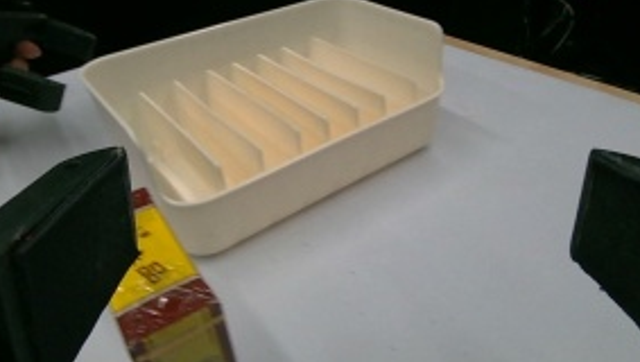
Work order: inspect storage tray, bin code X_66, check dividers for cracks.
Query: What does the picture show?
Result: A cream-coloured tray with upright dividers sits on a white table beside a yellow and dark red package, with dark gripper fingers at the edges of the view.
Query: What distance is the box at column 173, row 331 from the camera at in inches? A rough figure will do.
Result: 5 inches
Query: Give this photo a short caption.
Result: Cream divided tray on a white table
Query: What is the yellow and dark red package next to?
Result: The cream divided tray
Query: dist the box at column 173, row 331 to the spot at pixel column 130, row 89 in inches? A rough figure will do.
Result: 11 inches
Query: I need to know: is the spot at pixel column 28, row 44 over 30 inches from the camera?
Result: nope
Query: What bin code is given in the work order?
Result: X_66
